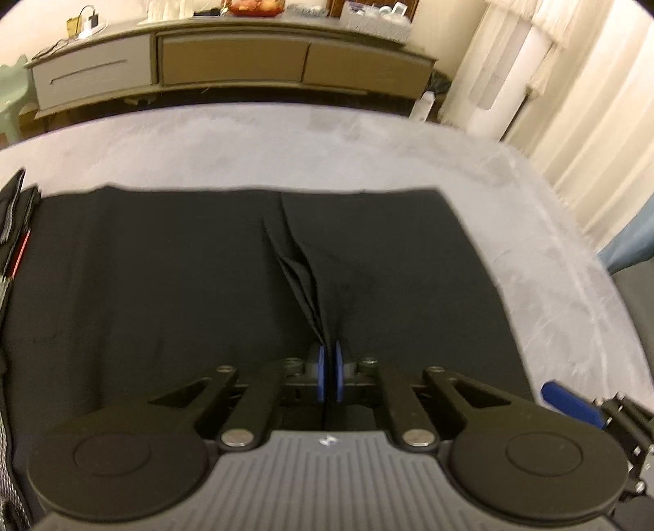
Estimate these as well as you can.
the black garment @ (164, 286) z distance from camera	17.2 cm
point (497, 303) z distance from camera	21.7 cm
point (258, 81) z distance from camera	101.0 cm
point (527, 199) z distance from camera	37.9 cm
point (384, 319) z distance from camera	18.4 cm
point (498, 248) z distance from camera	29.4 cm
